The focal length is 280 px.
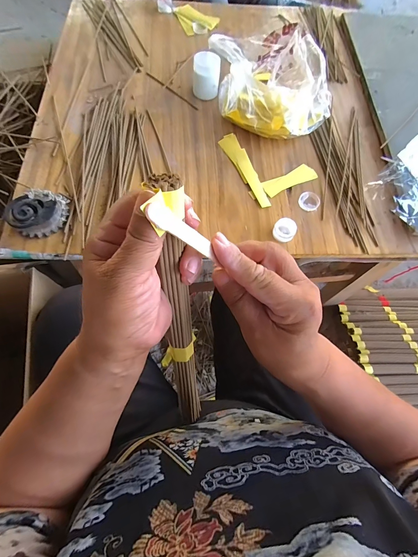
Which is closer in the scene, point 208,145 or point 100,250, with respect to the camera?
point 100,250

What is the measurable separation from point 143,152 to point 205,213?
180 millimetres

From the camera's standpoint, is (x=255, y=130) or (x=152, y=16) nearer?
(x=255, y=130)

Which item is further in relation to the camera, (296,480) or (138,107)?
(138,107)

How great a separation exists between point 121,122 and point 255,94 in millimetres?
267

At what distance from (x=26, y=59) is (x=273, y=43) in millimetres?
1201

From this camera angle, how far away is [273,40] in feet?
2.005

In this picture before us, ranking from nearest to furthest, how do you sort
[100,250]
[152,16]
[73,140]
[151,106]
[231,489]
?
[100,250] → [231,489] → [73,140] → [151,106] → [152,16]

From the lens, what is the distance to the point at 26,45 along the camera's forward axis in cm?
125.9

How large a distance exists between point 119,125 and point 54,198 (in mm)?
211

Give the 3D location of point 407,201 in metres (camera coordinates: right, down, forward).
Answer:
(0.355, -0.138, 0.494)

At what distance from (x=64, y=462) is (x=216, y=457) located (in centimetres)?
11.7

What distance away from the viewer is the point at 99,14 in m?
0.688

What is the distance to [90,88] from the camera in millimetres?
590

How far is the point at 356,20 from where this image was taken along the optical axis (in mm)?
732

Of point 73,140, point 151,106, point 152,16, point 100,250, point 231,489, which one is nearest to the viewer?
point 100,250

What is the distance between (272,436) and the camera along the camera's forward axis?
0.242 meters

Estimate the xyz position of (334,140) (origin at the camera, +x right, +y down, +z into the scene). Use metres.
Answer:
(0.256, -0.281, 0.565)

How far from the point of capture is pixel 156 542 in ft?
0.505

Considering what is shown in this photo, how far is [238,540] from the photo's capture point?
0.159 meters

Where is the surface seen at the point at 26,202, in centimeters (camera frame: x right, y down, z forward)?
(-29.4, -12.3, 44.6)

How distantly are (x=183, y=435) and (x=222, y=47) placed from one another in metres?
0.674

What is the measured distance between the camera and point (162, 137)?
55.3cm
